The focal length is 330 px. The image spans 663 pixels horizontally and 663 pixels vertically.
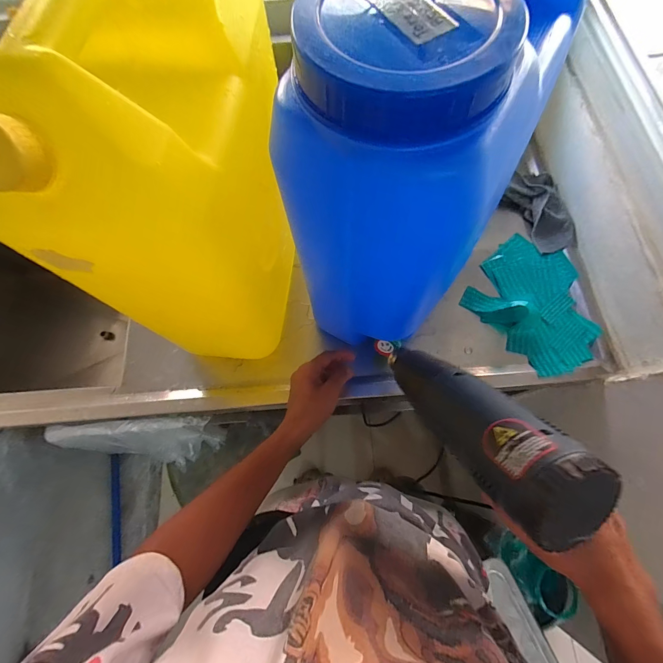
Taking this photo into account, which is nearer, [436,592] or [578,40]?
[436,592]

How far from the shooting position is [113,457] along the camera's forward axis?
1.197 metres

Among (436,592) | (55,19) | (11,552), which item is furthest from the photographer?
(11,552)

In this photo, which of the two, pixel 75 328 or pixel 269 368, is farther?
pixel 75 328

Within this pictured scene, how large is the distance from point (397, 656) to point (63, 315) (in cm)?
134.0

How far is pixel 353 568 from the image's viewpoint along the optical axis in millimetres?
281

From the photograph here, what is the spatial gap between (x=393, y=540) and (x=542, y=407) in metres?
0.445

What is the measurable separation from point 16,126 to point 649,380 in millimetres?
661

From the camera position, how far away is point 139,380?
0.546m

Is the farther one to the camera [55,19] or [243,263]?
[243,263]

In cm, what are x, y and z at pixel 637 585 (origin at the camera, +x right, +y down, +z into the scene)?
(22.1, 18.4, 24.0)

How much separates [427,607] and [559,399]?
19.54 inches

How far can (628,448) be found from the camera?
47.4cm

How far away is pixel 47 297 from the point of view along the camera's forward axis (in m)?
1.052

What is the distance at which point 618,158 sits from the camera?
1.643 feet

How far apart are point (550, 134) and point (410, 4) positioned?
64.0 centimetres

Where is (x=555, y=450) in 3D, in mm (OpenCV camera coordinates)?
(149, 79, 221)

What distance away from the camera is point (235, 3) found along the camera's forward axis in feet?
0.931

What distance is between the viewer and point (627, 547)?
25.3 cm

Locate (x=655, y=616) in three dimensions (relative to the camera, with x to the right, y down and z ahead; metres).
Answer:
(0.230, 0.203, 0.236)

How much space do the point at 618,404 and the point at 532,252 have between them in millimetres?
277

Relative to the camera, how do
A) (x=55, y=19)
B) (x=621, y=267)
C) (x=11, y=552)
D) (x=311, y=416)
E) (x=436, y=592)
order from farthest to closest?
(x=11, y=552)
(x=621, y=267)
(x=311, y=416)
(x=436, y=592)
(x=55, y=19)

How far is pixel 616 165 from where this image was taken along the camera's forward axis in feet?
1.654
